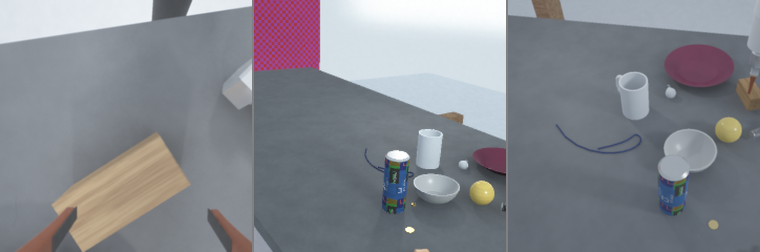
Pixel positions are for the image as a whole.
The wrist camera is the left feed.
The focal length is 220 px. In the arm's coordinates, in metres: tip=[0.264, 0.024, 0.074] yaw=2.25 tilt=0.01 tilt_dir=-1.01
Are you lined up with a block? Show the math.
Block: pixel (122, 191)
Going straight down, the gripper lands at: (142, 197)
Error right in the image ≈ -0.012 m
Error up in the image ≈ 0.004 m
Image right, in the arm's axes = (cos(yaw), sin(yaw)) = (cos(2.25), sin(2.25)) = (-0.628, 0.778)
Image up, in the arm's axes = (-sin(yaw), cos(yaw)) = (-0.778, -0.628)
Move = error right * image right + error up * image up = -0.012 * (-0.628, 0.778) + 0.004 * (-0.778, -0.628) = (0.004, -0.012) m
Target = tip + move = (0.264, 0.024) + (0.004, -0.012) = (0.268, 0.012) m
Length of the move = sqrt(0.004^2 + (-0.012)^2) = 0.013 m
Lined up (within 0.02 m)? 0.013 < 0.02, so yes
